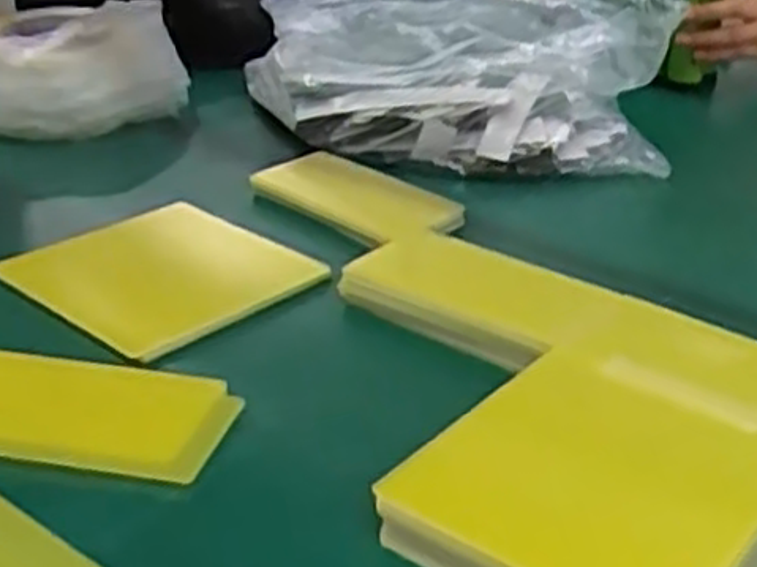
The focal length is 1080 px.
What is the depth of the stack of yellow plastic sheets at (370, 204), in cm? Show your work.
Endpoints: (275, 164), (447, 233)
Actual span ≈ 12.8 cm
Span in pixels = √((447 - 275)² + (233 - 164)²) = 185 px
Distance = focal length × actual span / span in pixels = 1080 × 12.8 / 185 = 74.7 cm
